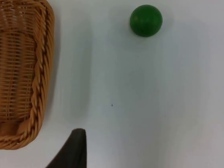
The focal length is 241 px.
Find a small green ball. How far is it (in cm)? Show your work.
Position in the image: (146, 20)
Edges: (141, 36), (151, 5)
Apparent size = √((151 − 141)² + (36 − 5)²) = 33 px
True size ≈ 4.3 cm
Depth = focal length × true size ÷ apparent size = 241 × 4.3 ÷ 33 = 31.4 cm
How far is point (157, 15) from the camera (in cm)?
33.0
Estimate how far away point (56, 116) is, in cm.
33.8
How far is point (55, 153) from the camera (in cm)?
32.8
